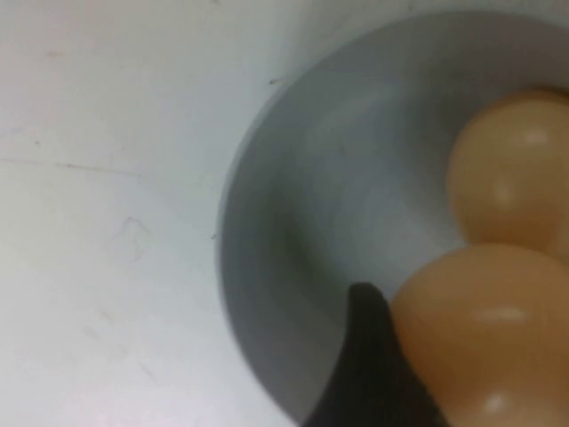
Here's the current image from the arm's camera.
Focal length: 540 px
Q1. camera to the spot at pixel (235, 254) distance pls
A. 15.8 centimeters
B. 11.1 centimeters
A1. A. 15.8 centimeters

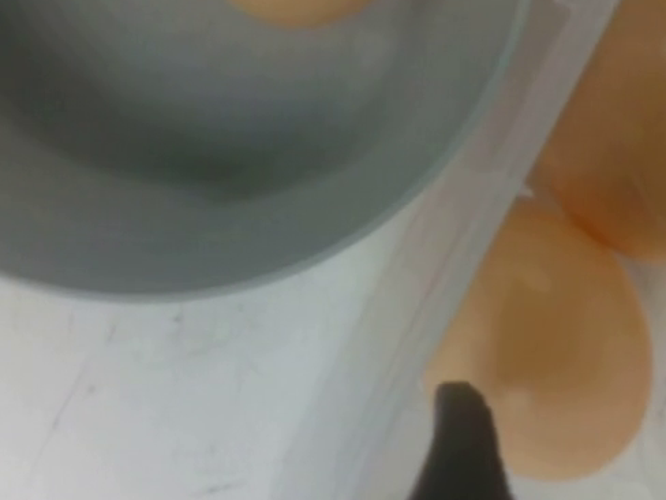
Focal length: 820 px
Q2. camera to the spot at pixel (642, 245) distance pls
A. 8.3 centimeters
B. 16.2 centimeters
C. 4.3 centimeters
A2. B. 16.2 centimeters

